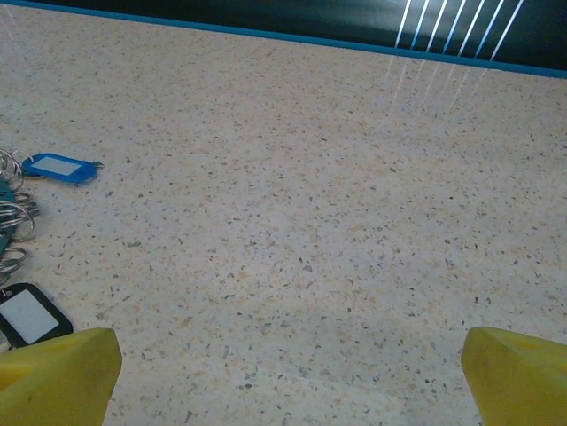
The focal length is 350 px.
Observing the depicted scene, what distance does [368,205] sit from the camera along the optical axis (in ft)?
0.753

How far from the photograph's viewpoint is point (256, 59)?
34.8 centimetres

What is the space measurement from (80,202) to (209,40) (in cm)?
23.9

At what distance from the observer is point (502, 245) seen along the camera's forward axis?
0.703 feet

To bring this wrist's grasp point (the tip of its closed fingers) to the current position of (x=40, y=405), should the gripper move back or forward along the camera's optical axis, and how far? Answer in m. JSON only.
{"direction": "back", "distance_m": 0.026}

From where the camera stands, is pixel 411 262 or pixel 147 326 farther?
pixel 411 262

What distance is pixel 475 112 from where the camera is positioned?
0.308m

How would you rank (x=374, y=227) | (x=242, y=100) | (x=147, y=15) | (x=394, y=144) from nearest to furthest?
(x=374, y=227), (x=394, y=144), (x=242, y=100), (x=147, y=15)

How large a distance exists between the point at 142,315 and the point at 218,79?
0.229 m

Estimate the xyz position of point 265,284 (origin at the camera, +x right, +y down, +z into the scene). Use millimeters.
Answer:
(-11, 37, 189)

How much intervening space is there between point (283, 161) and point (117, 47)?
23.6 cm

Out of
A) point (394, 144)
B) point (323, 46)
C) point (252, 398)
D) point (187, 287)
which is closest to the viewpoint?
point (252, 398)

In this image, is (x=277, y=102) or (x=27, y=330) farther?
(x=277, y=102)

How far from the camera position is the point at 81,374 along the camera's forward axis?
0.258ft

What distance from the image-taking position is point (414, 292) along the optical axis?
191 mm

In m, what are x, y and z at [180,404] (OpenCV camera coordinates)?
(-0.046, 0.082, 0.150)

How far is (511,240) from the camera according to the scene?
0.217 metres

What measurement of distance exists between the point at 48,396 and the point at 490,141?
0.318 meters

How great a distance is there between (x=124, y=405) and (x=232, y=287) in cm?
7.1

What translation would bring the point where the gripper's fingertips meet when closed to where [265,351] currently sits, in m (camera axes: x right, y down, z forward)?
(-0.011, 0.030, 0.073)

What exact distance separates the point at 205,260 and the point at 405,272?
0.374 feet

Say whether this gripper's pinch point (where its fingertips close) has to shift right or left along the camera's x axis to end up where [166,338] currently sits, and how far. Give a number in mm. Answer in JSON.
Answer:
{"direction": "left", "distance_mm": 59}

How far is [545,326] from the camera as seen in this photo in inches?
7.16

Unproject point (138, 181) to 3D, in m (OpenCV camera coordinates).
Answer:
(-0.098, -0.024, 0.233)

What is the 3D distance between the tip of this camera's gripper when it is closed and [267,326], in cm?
8.4

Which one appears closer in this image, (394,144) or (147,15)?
(394,144)

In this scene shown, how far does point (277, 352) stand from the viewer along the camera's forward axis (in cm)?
16.6
